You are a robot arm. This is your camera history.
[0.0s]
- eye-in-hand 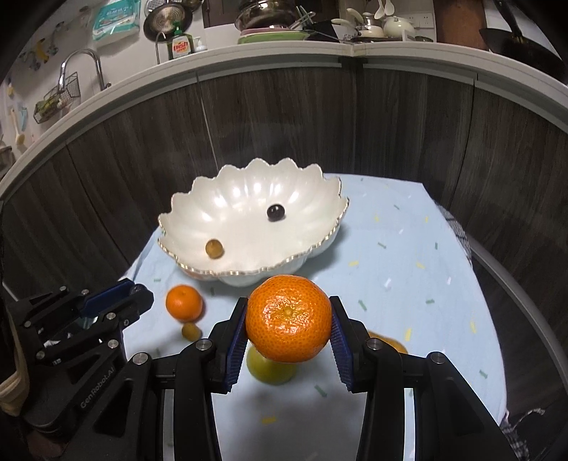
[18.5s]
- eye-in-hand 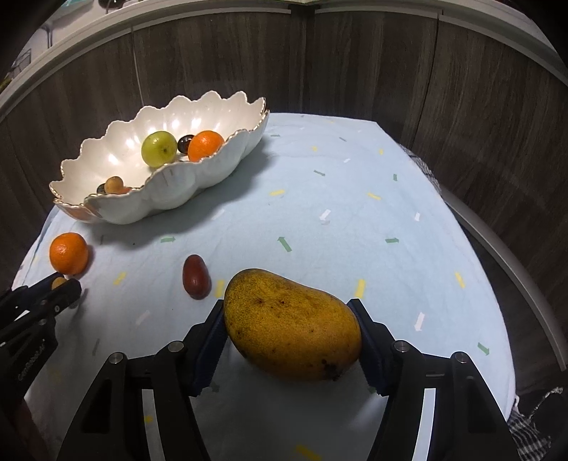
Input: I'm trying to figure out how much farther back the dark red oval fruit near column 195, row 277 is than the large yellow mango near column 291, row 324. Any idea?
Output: 5.2 centimeters
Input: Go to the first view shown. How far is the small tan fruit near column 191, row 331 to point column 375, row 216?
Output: 33.3 centimeters
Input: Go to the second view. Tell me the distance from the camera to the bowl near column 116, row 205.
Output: 13.1 centimeters
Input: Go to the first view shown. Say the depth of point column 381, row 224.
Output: 34.5 centimeters
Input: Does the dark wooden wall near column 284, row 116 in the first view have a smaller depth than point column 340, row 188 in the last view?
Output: No
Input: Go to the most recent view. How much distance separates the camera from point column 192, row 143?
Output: 21.4 centimeters
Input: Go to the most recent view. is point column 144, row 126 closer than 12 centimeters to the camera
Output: No
